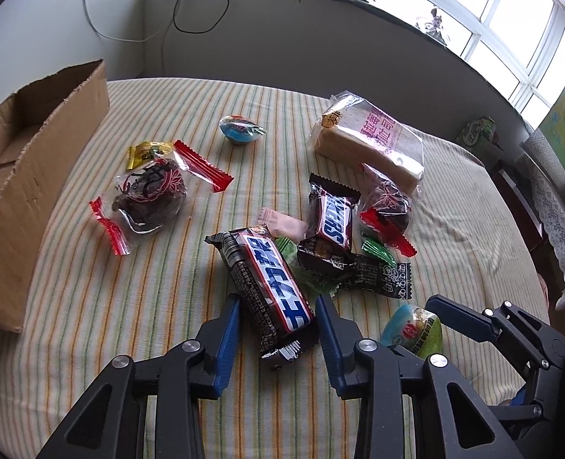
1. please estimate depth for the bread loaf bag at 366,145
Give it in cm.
19.4 cm
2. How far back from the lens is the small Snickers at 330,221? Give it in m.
0.146 m
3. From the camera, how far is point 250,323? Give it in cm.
11.9 cm
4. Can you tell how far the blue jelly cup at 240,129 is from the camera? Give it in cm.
18.4 cm
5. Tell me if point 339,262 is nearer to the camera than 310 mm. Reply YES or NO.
YES
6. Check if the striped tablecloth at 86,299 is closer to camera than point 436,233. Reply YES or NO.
YES
